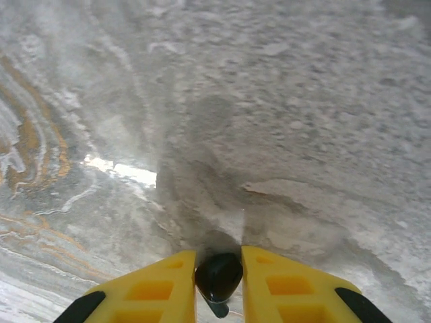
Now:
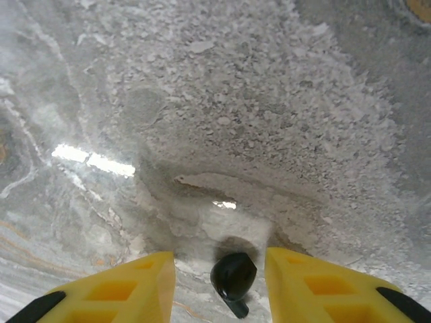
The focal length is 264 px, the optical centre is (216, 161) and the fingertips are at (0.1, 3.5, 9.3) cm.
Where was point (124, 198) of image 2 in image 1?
[187, 208]
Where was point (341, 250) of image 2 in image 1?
[415, 256]
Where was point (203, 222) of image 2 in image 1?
[267, 230]
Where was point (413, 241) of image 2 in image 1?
out of view
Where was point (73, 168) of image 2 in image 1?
[136, 179]
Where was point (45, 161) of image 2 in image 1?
[108, 173]
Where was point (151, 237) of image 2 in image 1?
[212, 247]
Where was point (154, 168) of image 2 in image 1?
[220, 176]
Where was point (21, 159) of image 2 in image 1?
[84, 172]
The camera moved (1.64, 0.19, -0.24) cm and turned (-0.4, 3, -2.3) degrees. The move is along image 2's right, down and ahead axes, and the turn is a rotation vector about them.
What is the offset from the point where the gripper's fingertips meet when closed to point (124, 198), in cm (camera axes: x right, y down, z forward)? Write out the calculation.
Same point in image 1: (187, 208)
Lens distortion: small
With the camera's turn undone = (187, 208) rotated by (0.4, -3, 2.3) degrees = (171, 205)
Shift in x = 171 - 124 = 47 px
Pixels from centre = 171 - 216 = -45 px
Depth = (focal length · move right - pixels from centre · move ahead) / shift = (264 · 1.64 - (-45) · (-0.24)) / 47 = (432.96 - 10.8) / 47 = 422.16 / 47 = 9.0 cm
Right of the camera = (x - centre x) · depth / focal length = (124 - 216) · 9.0 / 264 = -3.1 cm
Down from the camera = (y - centre y) · depth / focal length = (198 - 161) · 9.0 / 264 = 1.3 cm
Offset = (right, down, depth) - fingertips = (-3.1, 1.3, 9.0) - (0.1, 3.5, 9.3) = (-3.2, -2.2, -0.3) cm
If I closed now, would that point be between the fingertips? no
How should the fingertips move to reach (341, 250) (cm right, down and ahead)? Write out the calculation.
Same point in image 1: (415, 256)
Lens distortion: small
With the camera's turn undone = (415, 256) rotated by (0.4, -3, 2.3) degrees = (390, 258)
Shift in x = 390 - 341 = 49 px
Pixels from centre = 390 - 216 = 174 px
Depth = (focal length · move right - pixels from centre · move ahead) / shift = (264 · 1.64 - 174 · (-0.24)) / 49 = (432.96 - (-41.76)) / 49 = 474.72 / 49 = 9.7 cm
Right of the camera = (x - centre x) · depth / focal length = (341 - 216) · 9.7 / 264 = 4.6 cm
Down from the camera = (y - centre y) · depth / focal length = (250 - 161) · 9.7 / 264 = 3.3 cm
Offset = (right, down, depth) - fingertips = (4.6, 3.3, 9.7) - (0.1, 3.5, 9.3) = (4.5, -0.2, 0.4) cm
If I closed now, would that point be between the fingertips? maybe
